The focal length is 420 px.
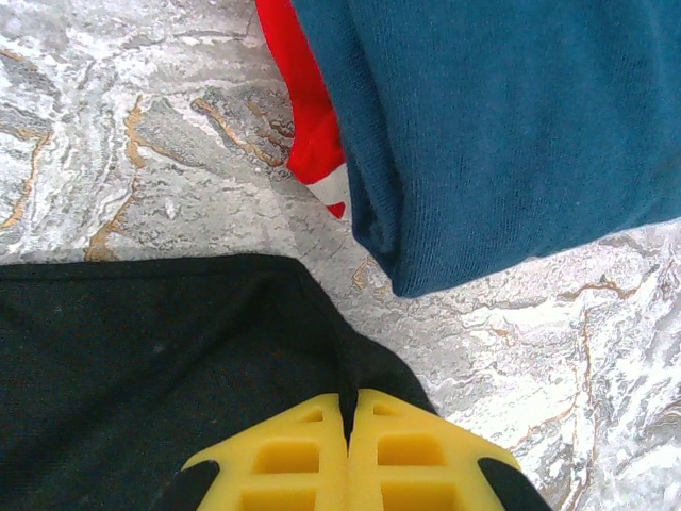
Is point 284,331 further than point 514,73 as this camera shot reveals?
Yes

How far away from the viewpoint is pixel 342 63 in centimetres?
7.5

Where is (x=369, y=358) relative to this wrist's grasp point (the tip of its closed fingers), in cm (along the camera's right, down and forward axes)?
(0.7, -0.5, 2.9)

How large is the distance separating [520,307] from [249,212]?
0.338 feet

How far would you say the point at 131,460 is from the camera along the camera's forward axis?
0.107 metres

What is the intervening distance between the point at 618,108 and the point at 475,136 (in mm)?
34

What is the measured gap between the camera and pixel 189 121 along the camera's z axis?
0.338 ft

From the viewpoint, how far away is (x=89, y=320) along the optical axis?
10.0cm

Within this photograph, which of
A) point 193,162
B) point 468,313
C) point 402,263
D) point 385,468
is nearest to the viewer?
point 385,468

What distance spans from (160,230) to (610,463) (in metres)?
0.207

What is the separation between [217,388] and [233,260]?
3.5cm

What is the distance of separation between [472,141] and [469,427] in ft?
0.371

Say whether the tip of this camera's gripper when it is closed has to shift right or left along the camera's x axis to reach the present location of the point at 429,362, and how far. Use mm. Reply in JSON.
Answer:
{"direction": "right", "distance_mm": 28}

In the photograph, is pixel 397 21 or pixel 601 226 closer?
pixel 397 21

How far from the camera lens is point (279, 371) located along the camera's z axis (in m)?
0.117

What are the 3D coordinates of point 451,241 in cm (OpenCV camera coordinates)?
(2.2, -0.3, 8.2)

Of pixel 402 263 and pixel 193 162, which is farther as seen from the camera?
pixel 193 162

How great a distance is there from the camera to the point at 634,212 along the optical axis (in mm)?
97

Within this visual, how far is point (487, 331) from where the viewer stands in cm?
14.7

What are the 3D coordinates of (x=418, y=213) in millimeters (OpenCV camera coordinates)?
(14, -8, 78)

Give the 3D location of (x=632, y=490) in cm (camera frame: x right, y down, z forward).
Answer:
(13.4, 10.8, 19.0)

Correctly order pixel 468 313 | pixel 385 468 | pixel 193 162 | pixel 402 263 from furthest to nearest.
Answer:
pixel 468 313 → pixel 193 162 → pixel 402 263 → pixel 385 468

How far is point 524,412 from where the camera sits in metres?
0.158

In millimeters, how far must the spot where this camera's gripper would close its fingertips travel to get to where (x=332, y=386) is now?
27

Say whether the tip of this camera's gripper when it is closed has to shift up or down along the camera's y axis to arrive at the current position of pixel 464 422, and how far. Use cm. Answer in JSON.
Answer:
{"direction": "down", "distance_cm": 2.4}

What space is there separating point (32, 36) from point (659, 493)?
29.4 centimetres

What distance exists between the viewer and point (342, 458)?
6.4cm
